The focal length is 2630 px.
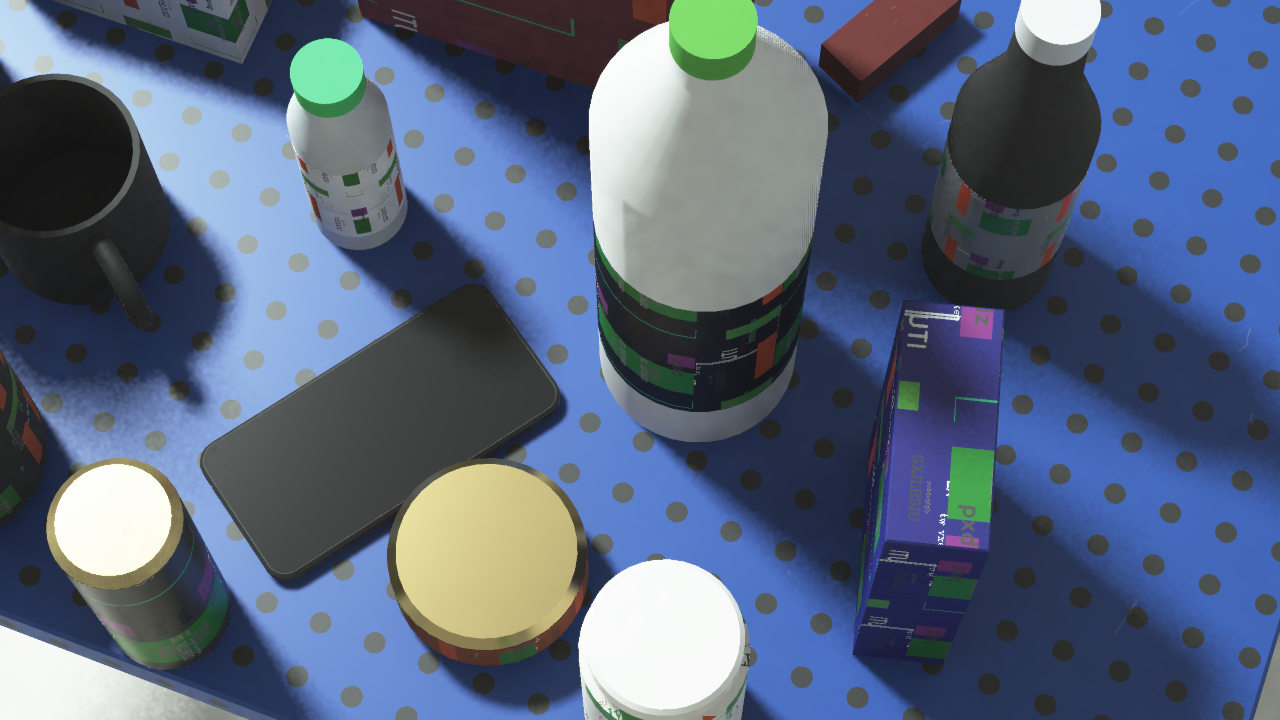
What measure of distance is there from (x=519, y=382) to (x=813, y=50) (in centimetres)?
21.7

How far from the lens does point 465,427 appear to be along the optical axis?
1162 millimetres

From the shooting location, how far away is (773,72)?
92.8cm

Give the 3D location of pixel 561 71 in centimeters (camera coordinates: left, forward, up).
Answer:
(3.6, 122.4, 13.4)

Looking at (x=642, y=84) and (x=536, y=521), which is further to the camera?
(x=536, y=521)

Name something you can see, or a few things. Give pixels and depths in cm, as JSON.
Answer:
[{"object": "can", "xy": [139, 562], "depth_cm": 101.0}]

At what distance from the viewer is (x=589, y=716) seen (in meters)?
1.071

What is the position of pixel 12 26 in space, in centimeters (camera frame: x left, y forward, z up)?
(29.6, 124.3, 15.7)

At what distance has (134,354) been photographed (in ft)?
3.884

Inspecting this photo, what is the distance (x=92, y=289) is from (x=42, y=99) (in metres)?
0.087

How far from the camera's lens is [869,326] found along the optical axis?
1188 mm

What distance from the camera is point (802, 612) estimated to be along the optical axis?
1140 millimetres

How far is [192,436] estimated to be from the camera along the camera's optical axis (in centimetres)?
117.0

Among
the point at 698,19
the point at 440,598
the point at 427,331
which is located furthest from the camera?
the point at 427,331

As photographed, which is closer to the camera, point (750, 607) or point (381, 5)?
point (750, 607)

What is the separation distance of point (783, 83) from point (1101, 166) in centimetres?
32.5

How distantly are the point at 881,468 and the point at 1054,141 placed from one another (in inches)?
5.77

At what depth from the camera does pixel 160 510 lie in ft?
3.337
